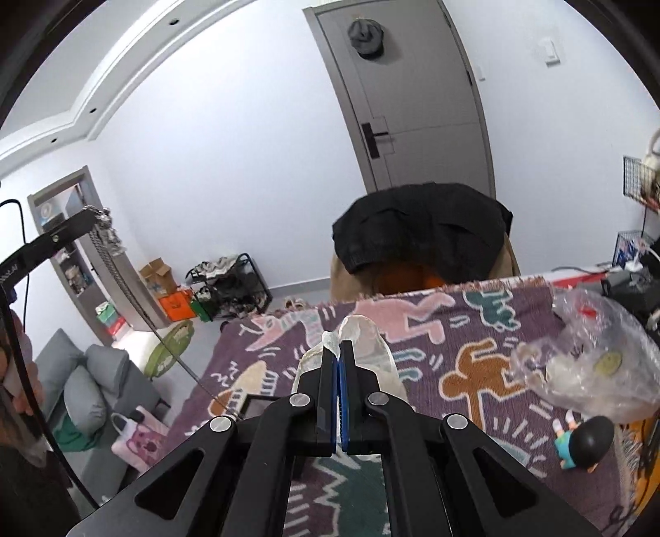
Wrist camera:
**Question:** Guess how far the point at (299, 202) is from the lens.
**Answer:** about 170.8 cm

**Question:** From where this photo was taken, how far away is the point at (463, 199)?
**Answer:** about 57.9 cm

**Question:** the depth at the point at (388, 256)?
**Answer:** about 64.3 cm

**Question:** Tell me which of the point at (189, 417) and the point at (449, 175) is more distant from the lens.
**Answer:** the point at (449, 175)

**Question:** Say the depth of the point at (234, 433).
**Answer:** about 6.3 cm

**Question:** Could you work out the distance between the point at (449, 175) and the point at (388, 256)?
**Answer:** about 119.5 cm

